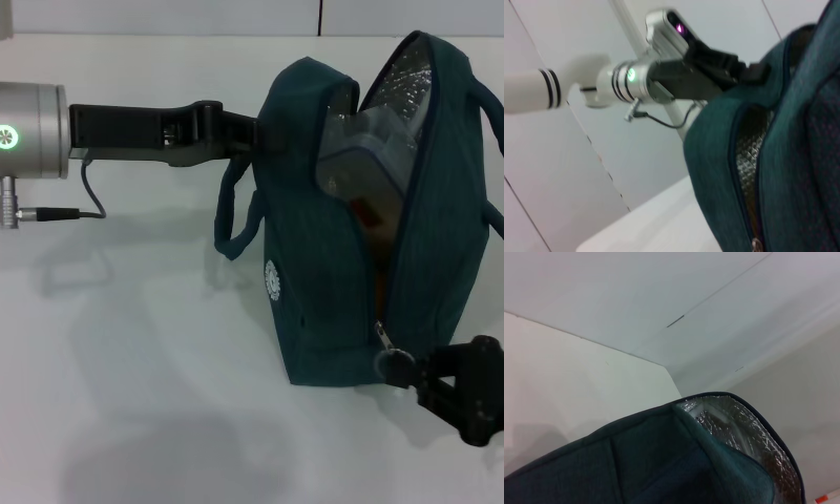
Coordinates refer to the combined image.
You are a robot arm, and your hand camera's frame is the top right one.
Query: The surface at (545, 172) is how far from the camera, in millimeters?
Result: 1289 mm
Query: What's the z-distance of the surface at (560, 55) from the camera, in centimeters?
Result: 127.7 cm
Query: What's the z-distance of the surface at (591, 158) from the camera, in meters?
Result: 1.312 m
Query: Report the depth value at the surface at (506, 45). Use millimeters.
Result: 1249 mm
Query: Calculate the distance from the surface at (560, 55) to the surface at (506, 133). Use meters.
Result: 0.374 m
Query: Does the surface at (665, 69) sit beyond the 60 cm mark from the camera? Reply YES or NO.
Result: NO
